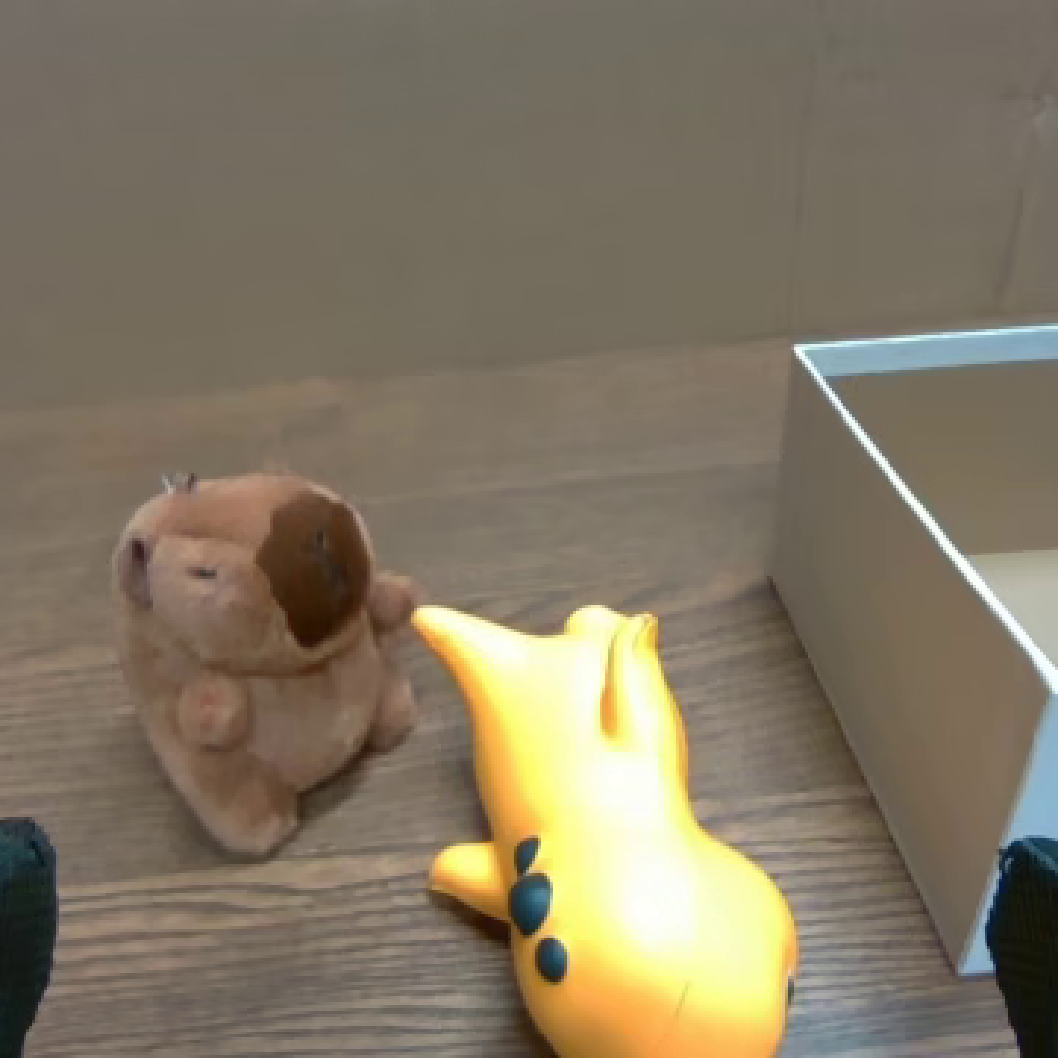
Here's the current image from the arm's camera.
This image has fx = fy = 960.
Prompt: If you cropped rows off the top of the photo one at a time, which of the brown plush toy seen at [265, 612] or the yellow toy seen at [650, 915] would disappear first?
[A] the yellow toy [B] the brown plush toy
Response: B

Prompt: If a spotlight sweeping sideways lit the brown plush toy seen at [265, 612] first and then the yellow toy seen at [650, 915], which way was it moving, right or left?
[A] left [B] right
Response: B

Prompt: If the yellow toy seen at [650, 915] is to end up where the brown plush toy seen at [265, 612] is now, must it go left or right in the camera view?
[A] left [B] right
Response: A

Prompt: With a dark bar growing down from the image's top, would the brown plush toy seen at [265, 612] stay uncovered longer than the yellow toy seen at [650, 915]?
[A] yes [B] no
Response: B

